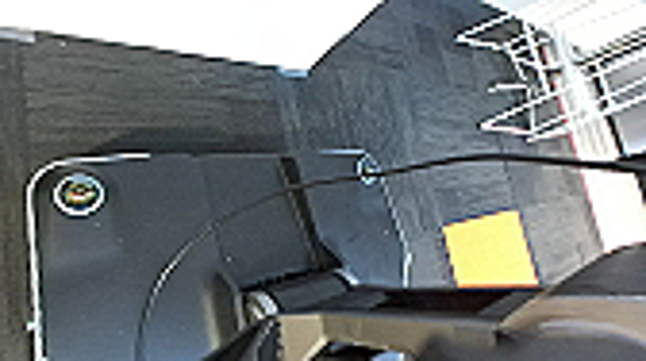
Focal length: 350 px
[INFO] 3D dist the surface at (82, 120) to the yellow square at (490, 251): 4.9 ft
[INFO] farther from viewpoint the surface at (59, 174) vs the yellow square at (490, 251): the yellow square at (490, 251)
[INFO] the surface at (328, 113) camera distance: 3.8 ft
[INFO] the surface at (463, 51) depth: 6.0 ft
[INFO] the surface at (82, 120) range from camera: 2.3 ft
